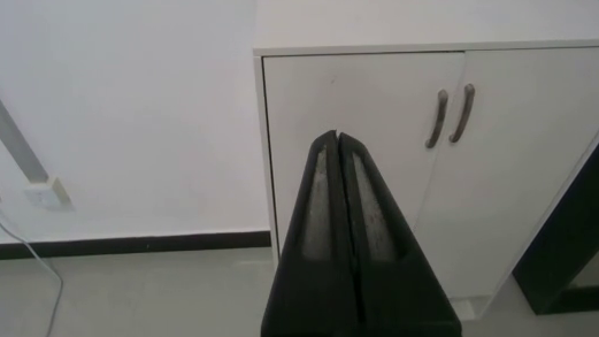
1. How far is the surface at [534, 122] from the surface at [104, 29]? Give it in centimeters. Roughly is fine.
68 centimeters
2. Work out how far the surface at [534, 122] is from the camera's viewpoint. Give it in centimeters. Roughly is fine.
49 centimeters
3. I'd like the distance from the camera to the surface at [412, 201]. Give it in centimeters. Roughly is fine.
58 centimeters
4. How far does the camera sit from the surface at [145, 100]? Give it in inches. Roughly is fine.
29 inches
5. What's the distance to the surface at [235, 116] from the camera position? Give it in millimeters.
758 millimeters
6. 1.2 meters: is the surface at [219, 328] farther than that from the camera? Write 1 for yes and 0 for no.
0
